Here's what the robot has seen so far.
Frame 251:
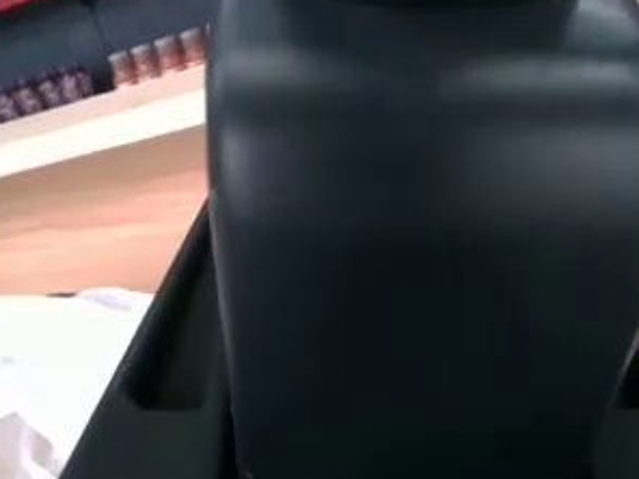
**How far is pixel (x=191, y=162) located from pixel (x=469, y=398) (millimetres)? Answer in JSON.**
{"value_mm": 492}

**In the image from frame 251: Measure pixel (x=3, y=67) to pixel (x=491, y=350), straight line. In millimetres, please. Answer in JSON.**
{"value_mm": 2295}

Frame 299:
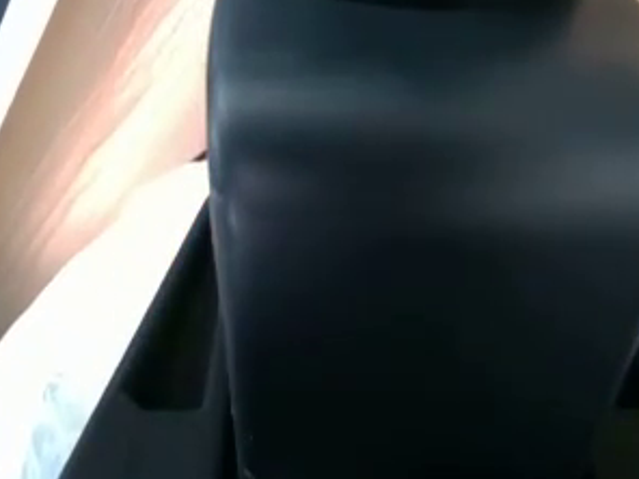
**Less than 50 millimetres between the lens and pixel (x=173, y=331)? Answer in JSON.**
{"value": false}

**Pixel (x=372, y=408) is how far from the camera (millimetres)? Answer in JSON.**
{"value_mm": 65}

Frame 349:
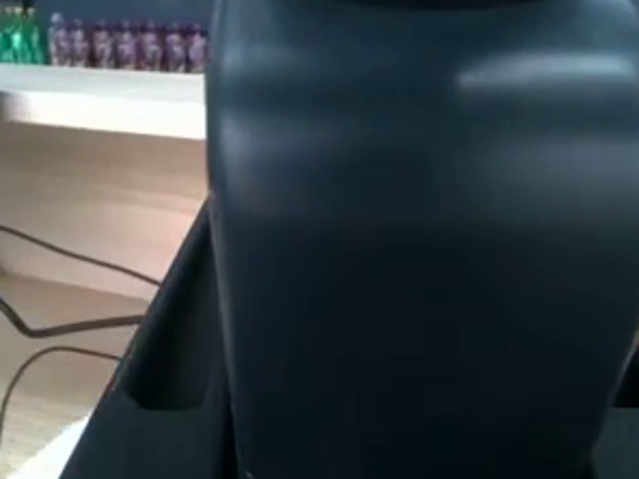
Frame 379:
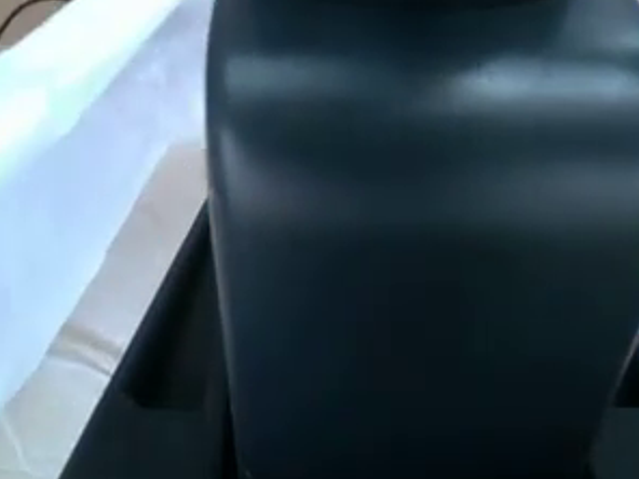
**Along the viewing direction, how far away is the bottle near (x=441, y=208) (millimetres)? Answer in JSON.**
{"value_mm": 50}

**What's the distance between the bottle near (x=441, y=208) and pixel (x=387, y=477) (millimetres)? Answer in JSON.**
{"value_mm": 34}

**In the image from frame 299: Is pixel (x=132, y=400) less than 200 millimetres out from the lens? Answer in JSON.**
{"value": true}

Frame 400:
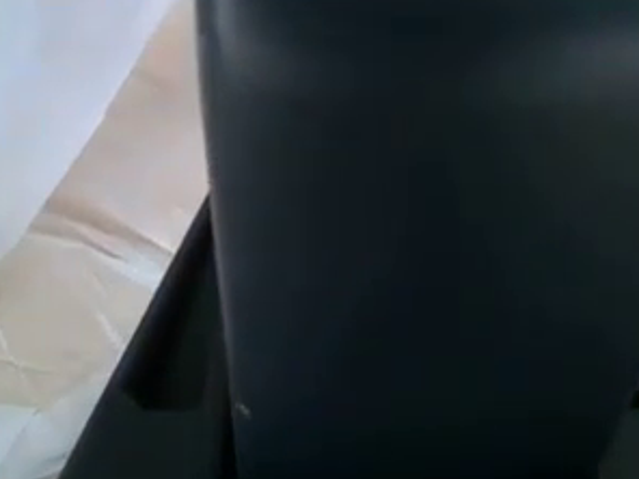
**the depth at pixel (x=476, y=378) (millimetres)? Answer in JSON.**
{"value_mm": 62}

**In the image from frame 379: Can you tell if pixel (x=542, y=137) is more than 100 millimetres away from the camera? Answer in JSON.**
{"value": false}

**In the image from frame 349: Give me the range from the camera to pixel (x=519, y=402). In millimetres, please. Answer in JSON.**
{"value_mm": 66}

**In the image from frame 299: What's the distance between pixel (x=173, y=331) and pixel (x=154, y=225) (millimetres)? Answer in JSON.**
{"value_mm": 307}

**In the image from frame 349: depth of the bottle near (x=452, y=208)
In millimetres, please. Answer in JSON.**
{"value_mm": 52}

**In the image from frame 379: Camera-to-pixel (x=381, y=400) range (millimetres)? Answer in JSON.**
{"value_mm": 63}

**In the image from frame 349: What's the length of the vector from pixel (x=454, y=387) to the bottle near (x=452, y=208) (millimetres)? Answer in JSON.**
{"value_mm": 20}

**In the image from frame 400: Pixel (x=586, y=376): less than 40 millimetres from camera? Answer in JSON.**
{"value": false}

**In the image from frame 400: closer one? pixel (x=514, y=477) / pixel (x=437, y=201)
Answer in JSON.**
{"value": "pixel (x=437, y=201)"}

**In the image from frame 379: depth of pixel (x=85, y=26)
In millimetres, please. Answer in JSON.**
{"value_mm": 136}

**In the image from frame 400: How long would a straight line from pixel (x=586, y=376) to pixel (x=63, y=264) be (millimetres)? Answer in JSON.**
{"value_mm": 113}

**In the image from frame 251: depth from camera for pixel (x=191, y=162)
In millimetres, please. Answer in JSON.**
{"value_mm": 536}

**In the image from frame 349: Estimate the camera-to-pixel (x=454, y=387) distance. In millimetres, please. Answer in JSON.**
{"value_mm": 64}

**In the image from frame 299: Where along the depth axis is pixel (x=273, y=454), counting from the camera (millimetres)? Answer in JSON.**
{"value_mm": 69}

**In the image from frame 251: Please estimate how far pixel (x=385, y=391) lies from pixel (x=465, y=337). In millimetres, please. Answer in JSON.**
{"value_mm": 9}

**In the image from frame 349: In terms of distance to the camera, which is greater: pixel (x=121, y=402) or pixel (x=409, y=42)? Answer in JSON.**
{"value": "pixel (x=121, y=402)"}

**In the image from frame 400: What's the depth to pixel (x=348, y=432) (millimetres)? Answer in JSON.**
{"value_mm": 67}

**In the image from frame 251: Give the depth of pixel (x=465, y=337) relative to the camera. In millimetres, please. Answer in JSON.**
{"value_mm": 58}

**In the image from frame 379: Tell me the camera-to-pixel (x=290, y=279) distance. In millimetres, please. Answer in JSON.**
{"value_mm": 54}

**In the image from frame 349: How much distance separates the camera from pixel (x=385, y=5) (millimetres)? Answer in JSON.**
{"value_mm": 54}

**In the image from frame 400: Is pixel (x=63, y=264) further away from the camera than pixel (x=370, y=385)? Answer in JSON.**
{"value": true}

